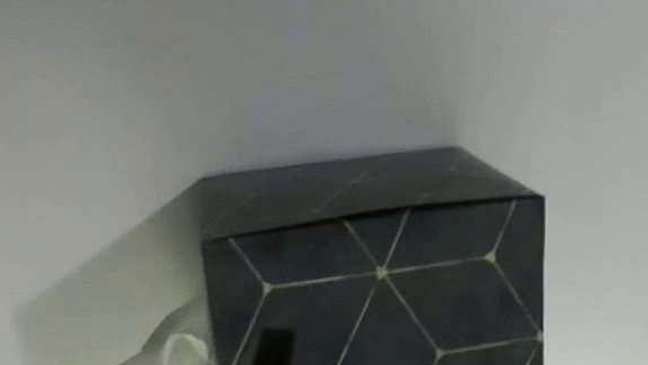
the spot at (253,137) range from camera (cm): 40
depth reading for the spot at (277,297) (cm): 30
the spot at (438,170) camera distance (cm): 36
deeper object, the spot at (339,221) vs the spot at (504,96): spot at (504,96)
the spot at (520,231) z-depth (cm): 31
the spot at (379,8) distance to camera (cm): 40
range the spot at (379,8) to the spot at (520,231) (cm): 14
